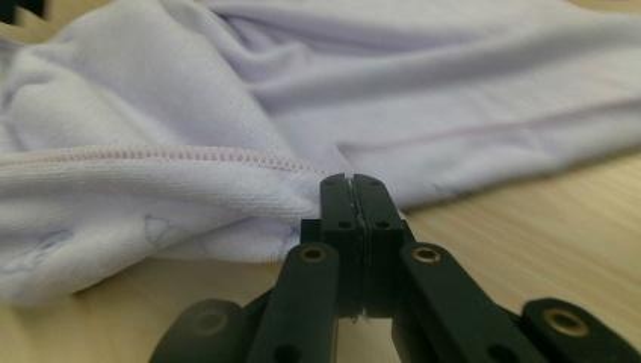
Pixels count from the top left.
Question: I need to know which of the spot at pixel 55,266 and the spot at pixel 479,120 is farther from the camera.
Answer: The spot at pixel 479,120

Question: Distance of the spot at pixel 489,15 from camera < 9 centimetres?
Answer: No

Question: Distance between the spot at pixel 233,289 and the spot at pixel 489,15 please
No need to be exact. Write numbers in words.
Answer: Twenty-one centimetres

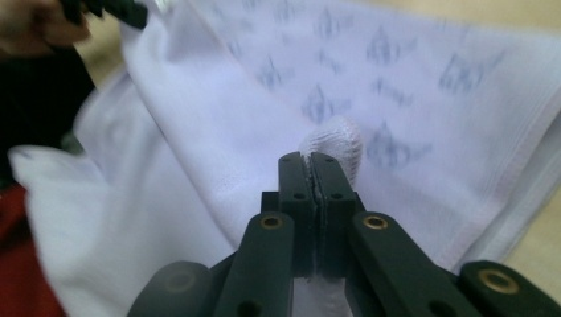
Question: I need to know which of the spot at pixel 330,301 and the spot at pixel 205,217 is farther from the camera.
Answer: The spot at pixel 205,217

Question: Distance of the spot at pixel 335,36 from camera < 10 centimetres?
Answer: No

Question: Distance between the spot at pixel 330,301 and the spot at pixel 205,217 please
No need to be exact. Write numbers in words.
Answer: Ten centimetres

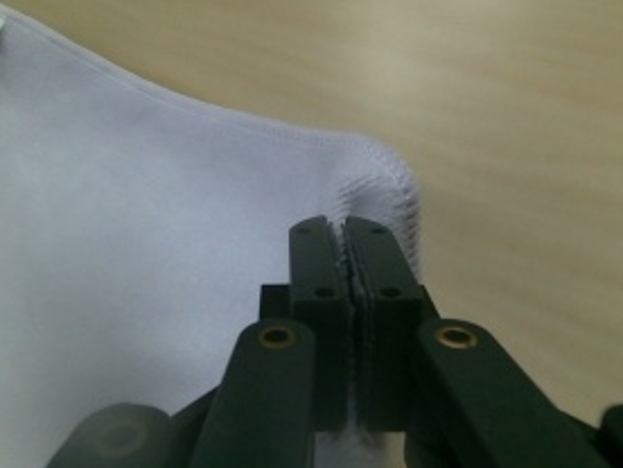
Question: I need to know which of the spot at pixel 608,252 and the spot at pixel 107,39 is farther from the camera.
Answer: The spot at pixel 107,39

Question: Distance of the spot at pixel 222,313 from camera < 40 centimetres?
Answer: Yes

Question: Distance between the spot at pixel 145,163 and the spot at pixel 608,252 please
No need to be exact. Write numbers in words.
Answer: Eighteen centimetres

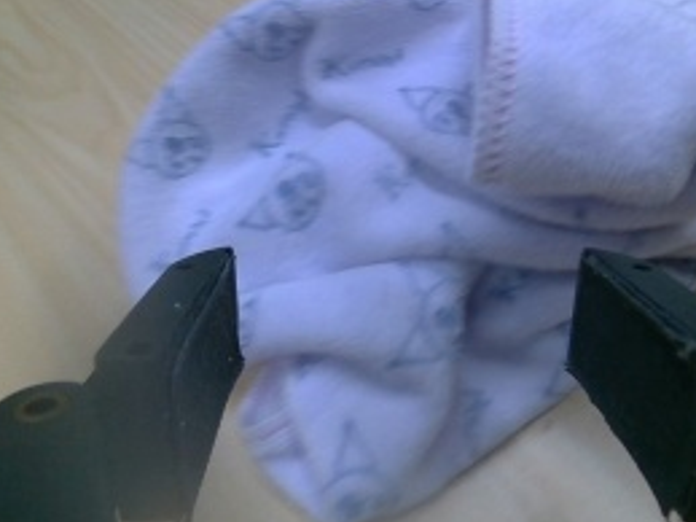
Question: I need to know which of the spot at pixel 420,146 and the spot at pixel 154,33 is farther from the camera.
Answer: The spot at pixel 154,33

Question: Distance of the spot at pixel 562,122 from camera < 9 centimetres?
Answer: No

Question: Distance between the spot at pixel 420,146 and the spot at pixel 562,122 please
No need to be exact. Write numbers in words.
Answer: Four centimetres

